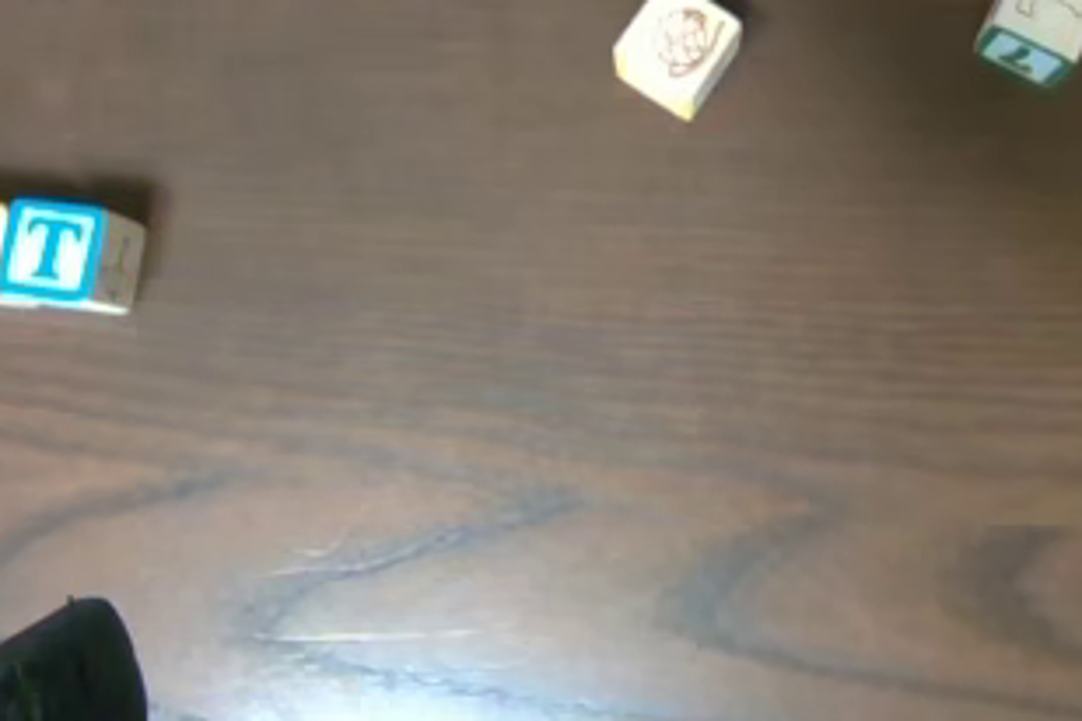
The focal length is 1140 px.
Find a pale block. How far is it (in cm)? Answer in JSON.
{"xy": [677, 47], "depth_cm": 36.2}
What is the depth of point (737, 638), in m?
0.362
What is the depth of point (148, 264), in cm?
38.0
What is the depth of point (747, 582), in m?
0.365
